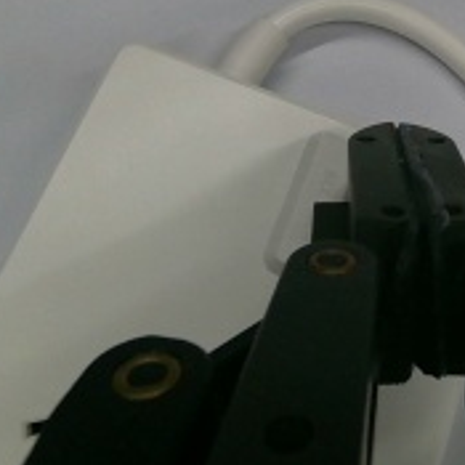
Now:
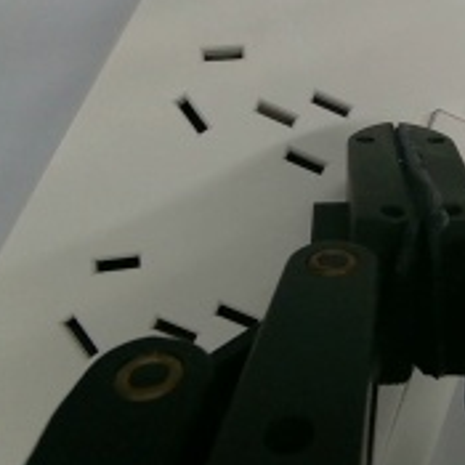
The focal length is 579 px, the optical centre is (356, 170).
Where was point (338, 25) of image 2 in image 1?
hidden
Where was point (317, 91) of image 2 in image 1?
hidden
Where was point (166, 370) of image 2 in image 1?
on the gripper
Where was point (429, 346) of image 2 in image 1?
on the gripper
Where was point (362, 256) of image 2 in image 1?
on the gripper
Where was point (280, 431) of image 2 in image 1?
on the gripper
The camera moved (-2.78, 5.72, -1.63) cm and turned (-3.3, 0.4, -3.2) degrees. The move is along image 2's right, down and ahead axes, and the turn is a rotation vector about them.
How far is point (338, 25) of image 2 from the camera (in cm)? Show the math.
Match in image 1: hidden, so can't triangulate
Depth ≈ 11.9 cm
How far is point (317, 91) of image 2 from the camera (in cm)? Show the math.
Match in image 1: hidden, so can't triangulate
Depth ≈ 11.6 cm
